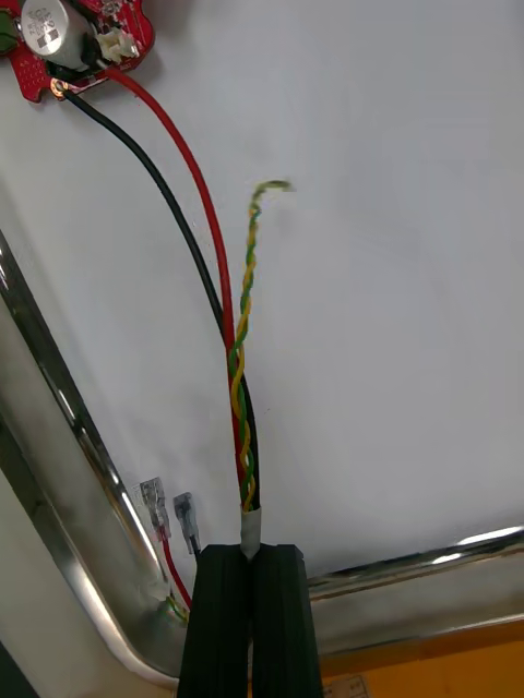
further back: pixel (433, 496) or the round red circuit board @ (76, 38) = Pixel (433, 496)
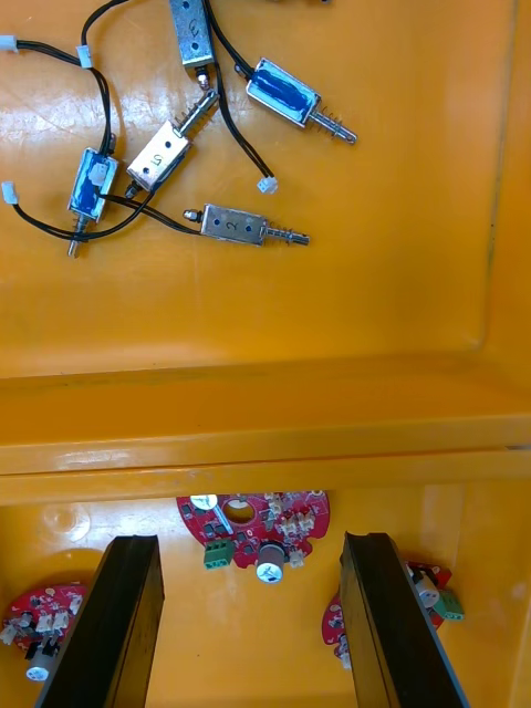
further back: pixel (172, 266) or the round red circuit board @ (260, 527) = The round red circuit board @ (260, 527)
